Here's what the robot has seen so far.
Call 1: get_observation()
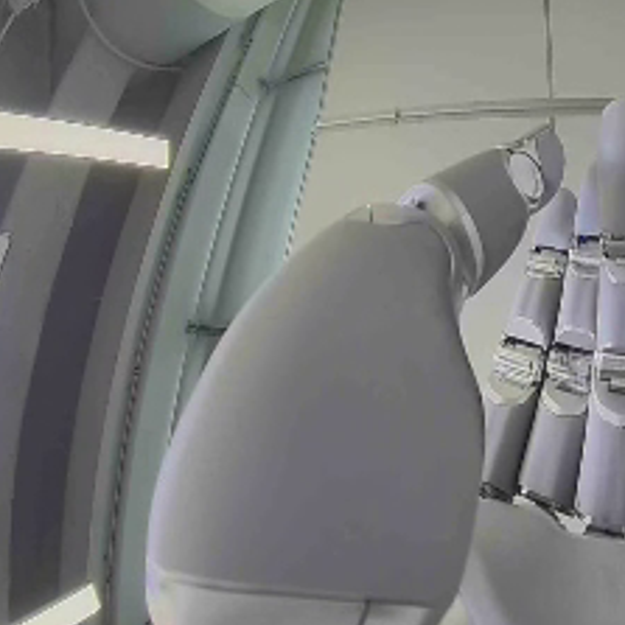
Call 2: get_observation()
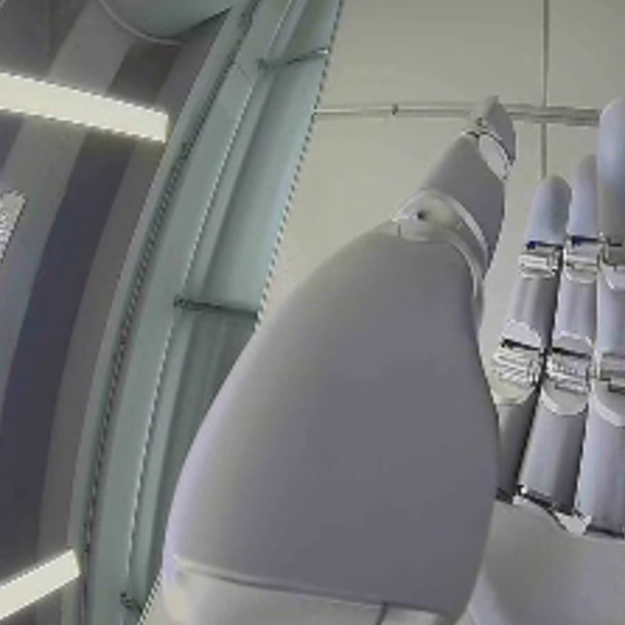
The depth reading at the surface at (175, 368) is 2.00 m.
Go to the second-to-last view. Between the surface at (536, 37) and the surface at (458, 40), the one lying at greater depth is the surface at (458, 40).
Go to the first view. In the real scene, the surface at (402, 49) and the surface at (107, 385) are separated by 1.65 m, point to point.
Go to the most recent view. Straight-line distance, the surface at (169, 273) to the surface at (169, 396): 0.51 m.
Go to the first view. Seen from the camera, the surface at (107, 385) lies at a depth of 1.64 m.
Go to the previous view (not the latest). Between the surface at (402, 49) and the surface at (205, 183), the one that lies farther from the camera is the surface at (205, 183).
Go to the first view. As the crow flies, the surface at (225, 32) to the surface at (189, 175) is 0.68 m.
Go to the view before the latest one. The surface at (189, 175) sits 2.11 m from the camera.
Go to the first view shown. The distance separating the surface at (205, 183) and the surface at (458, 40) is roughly 1.51 m.
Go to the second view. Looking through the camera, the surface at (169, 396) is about 1.95 m away.
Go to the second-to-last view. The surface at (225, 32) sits 2.02 m from the camera.
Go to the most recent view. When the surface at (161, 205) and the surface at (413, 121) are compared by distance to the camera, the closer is the surface at (413, 121).
